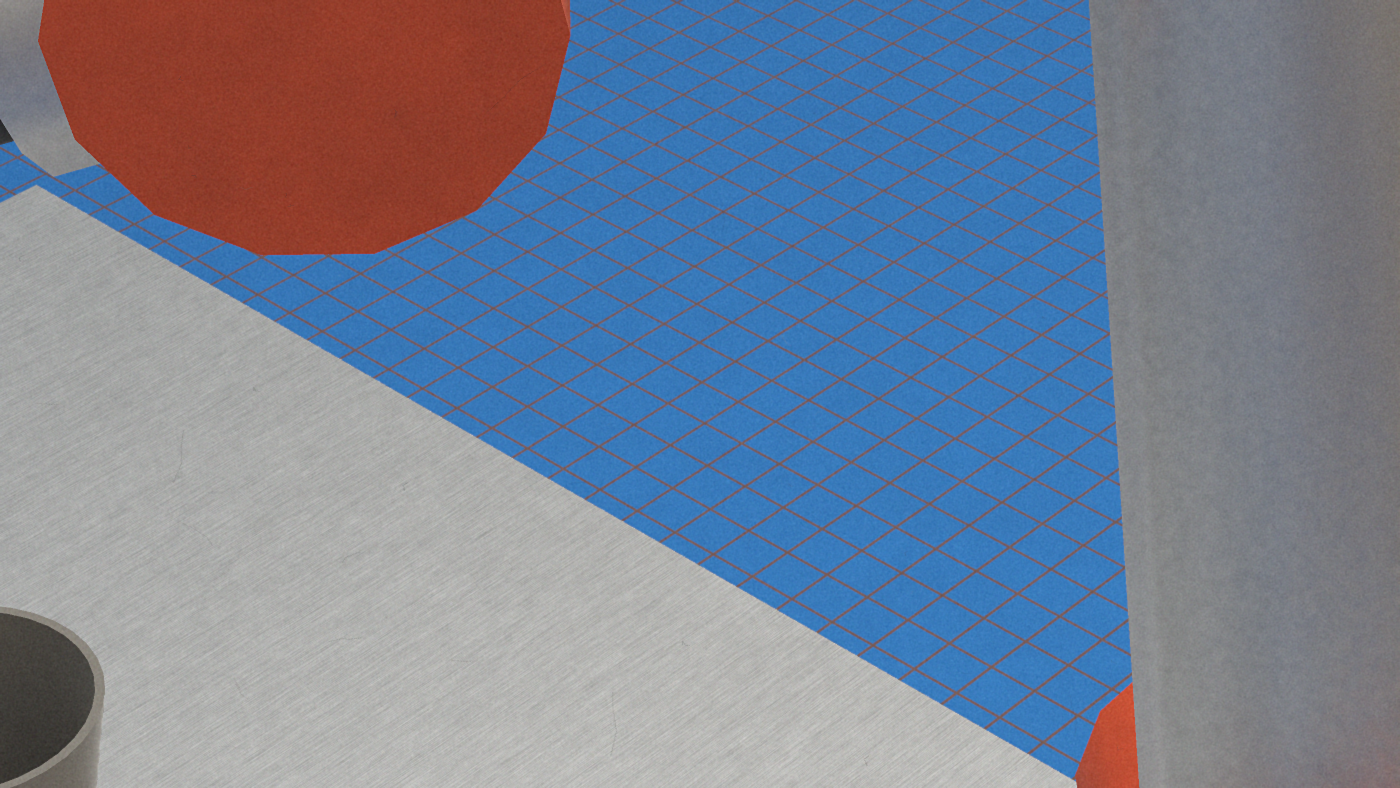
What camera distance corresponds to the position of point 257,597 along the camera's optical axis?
1.283 m

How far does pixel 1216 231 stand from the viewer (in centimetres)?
78.7

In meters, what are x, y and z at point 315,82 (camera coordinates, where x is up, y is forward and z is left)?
(0.062, 0.730, 0.076)

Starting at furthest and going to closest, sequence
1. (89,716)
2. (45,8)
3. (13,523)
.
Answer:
(13,523) > (89,716) > (45,8)

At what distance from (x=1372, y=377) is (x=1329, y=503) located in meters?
0.034

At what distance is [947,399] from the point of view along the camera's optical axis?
2.956 meters

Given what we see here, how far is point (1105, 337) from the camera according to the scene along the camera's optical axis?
3027 mm

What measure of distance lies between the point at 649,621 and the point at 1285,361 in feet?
1.641

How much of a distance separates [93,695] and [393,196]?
411 mm

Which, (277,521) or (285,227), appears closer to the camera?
(285,227)

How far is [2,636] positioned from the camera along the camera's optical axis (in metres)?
1.145

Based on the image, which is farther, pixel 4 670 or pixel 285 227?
pixel 4 670

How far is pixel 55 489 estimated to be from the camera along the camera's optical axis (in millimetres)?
1334

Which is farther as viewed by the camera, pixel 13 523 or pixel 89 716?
pixel 13 523

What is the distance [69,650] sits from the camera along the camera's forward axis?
1133mm

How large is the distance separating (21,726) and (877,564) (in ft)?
5.451

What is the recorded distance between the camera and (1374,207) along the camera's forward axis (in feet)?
2.565

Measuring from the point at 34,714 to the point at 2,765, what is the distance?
25 millimetres

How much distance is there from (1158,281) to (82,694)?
451mm

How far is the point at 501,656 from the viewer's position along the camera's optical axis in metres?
1.257

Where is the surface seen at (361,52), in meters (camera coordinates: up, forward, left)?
(0.067, 0.727, 0.067)

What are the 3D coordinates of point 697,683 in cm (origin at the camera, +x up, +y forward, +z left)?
(-9.8, 124.5, 0.1)

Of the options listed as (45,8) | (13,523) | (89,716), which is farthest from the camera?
(13,523)
